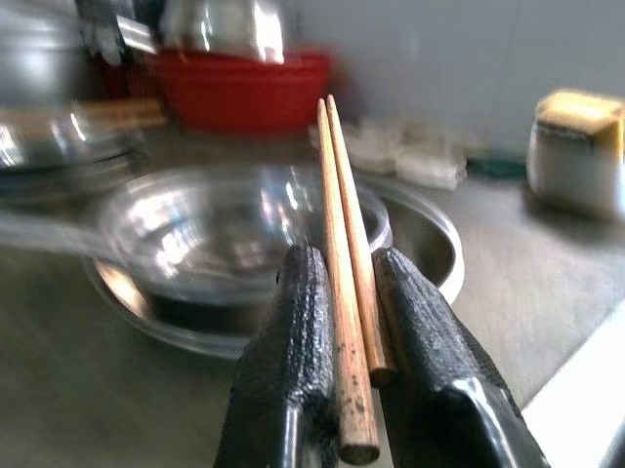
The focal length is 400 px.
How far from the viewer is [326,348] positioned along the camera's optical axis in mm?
63

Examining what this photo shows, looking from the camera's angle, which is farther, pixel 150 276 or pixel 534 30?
pixel 534 30

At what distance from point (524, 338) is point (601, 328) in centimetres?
4.5

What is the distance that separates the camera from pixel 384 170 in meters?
0.440

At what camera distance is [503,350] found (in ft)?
0.624

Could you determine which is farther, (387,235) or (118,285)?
(387,235)

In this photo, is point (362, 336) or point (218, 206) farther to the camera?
point (218, 206)

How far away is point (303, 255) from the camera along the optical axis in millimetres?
85

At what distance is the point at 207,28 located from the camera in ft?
1.703

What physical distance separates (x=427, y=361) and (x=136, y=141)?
0.337 meters

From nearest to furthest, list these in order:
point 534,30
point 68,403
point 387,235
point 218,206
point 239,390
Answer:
point 239,390 → point 68,403 → point 387,235 → point 218,206 → point 534,30

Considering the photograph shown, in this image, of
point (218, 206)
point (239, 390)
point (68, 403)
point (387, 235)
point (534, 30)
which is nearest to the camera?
point (239, 390)

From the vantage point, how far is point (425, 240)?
23.0 centimetres

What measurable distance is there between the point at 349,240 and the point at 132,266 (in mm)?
110

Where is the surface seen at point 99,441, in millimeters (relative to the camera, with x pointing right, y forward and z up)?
(-77, 140, -75)

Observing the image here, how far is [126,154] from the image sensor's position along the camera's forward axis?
0.324 metres

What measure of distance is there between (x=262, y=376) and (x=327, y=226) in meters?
0.054

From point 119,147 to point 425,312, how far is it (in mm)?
322

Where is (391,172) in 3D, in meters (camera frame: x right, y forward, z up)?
(0.085, 0.434, 0.064)

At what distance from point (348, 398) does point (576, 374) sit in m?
0.164

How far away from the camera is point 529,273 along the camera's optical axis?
0.835 ft

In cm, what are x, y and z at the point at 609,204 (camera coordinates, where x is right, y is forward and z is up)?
(24.7, 32.9, 2.2)

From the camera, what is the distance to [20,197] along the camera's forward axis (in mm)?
272
